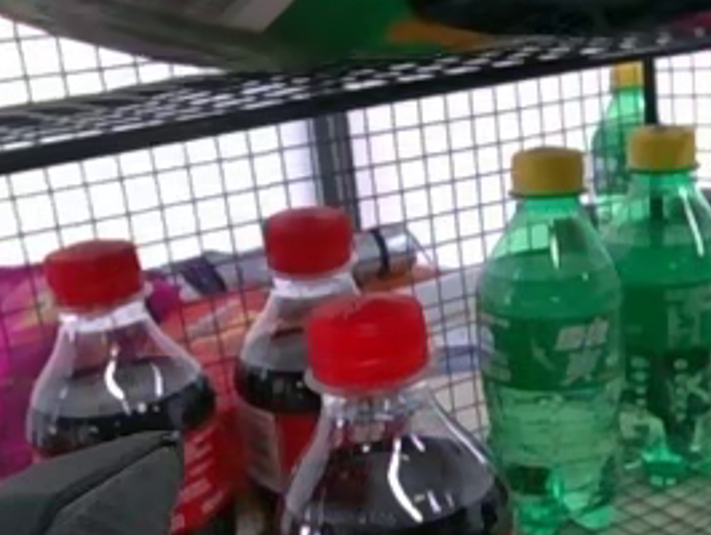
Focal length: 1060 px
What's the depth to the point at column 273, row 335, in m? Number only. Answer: 0.364
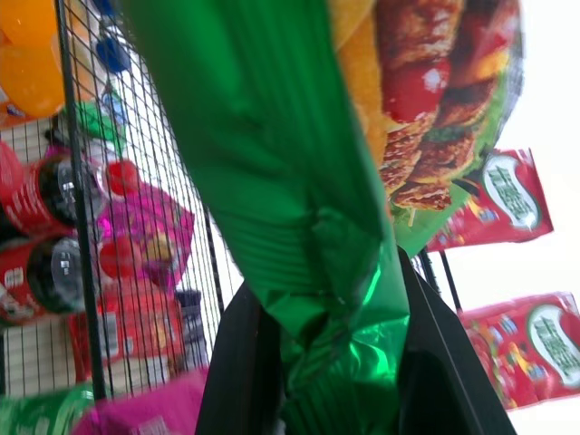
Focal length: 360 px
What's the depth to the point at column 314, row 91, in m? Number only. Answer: 0.049
